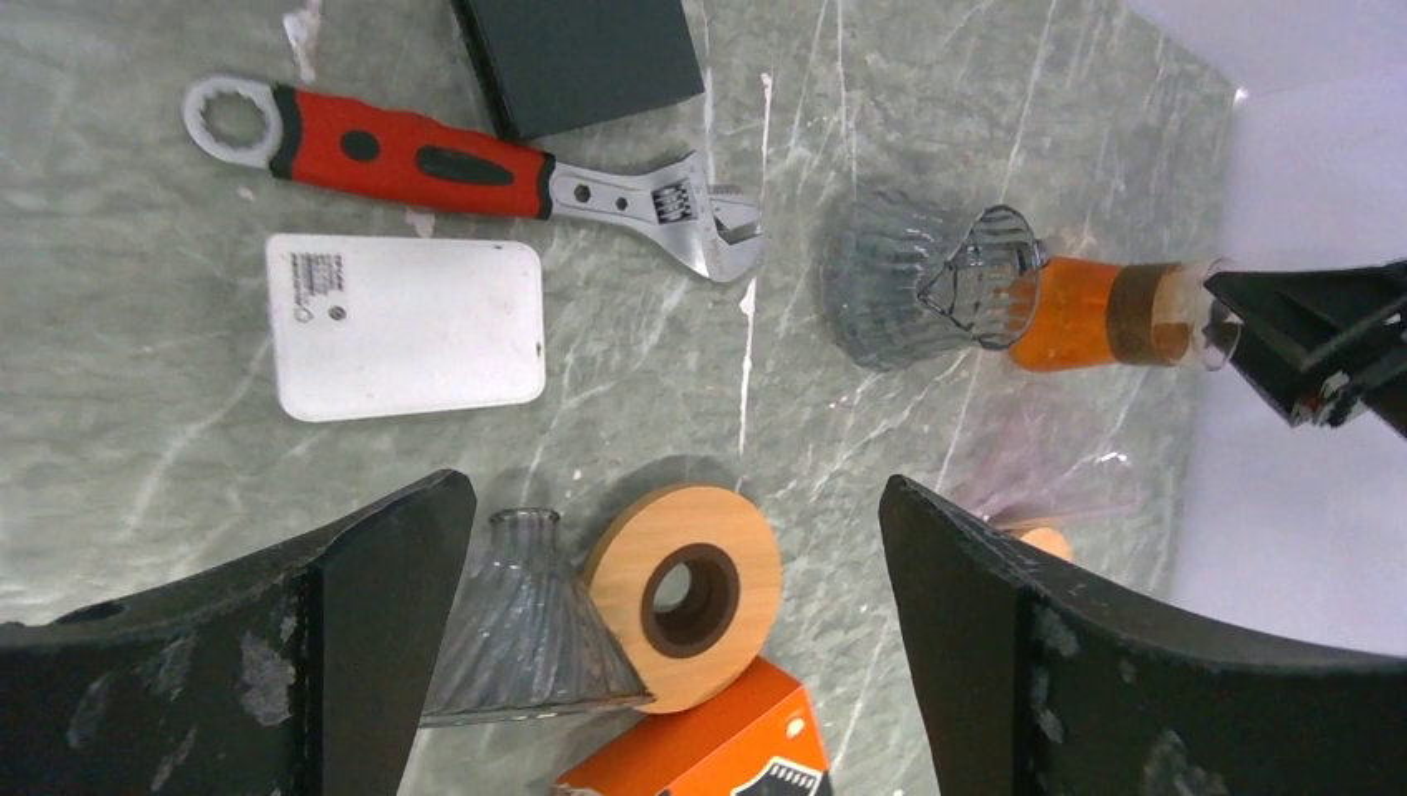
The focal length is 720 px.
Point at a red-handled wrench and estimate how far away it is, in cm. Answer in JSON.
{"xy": [339, 145], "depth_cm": 27.0}
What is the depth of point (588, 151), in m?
0.342
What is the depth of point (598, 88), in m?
0.315
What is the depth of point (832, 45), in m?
0.420
